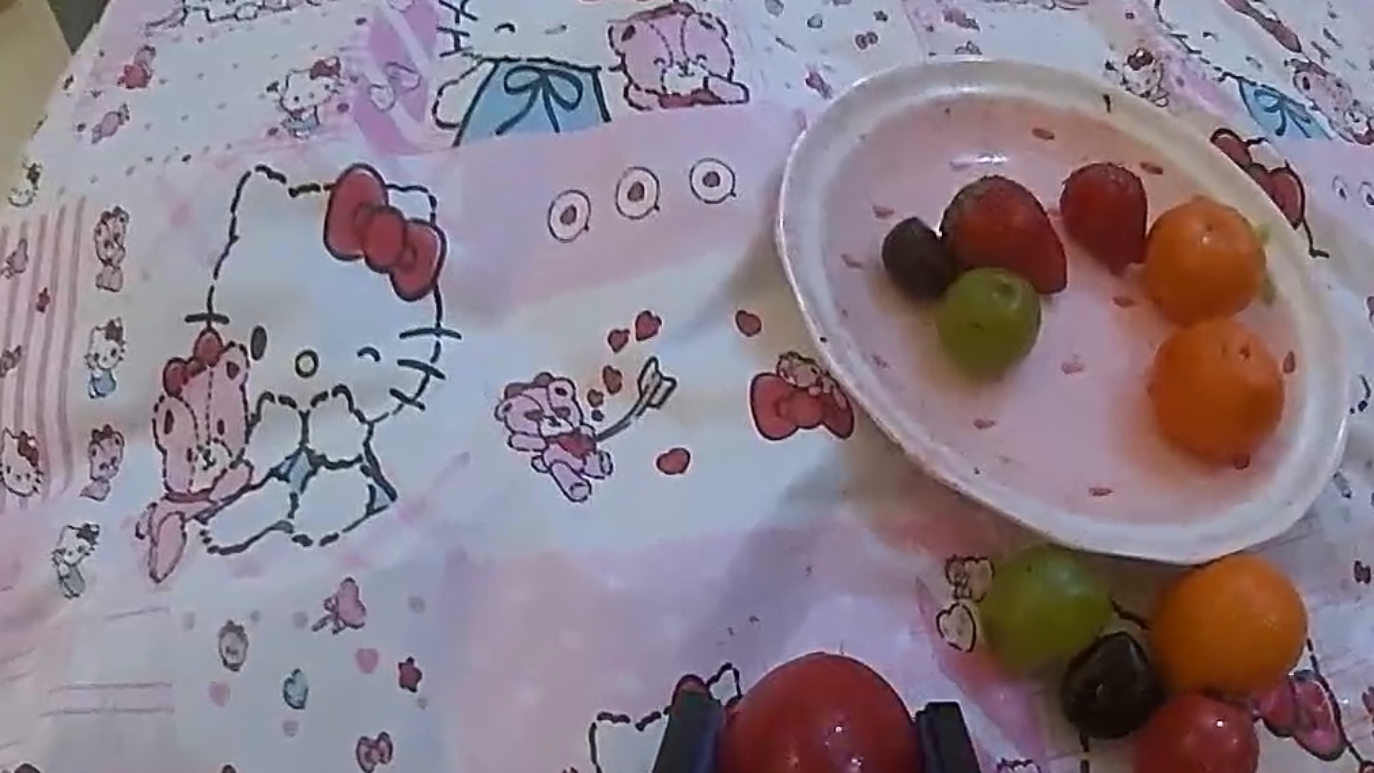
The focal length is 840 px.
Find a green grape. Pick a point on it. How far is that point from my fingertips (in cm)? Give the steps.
Where the fingertips would meet: at (812, 730), depth ≈ 13.1 cm
Green grape: at (1047, 605), depth ≈ 19.5 cm
Ahead = object depth − fingertip depth = 19.5 − 13.1 = 6.4 cm
Right of the fingertips ≈ 5.6 cm
Down from the fingertips ≈ -1.2 cm
Straight-line distance = √(ahead² + right² + down²) = √(6.4² + 5.6² + (-1.2)²) = 8.6 cm
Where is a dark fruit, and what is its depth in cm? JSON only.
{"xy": [1106, 692], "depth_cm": 19.2}
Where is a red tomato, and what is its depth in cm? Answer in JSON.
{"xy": [820, 758], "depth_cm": 10.4}
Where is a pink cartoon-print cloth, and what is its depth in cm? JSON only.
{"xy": [389, 416], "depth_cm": 20.5}
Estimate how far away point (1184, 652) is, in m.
0.194
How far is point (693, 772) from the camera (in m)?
0.101
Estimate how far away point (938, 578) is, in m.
0.215
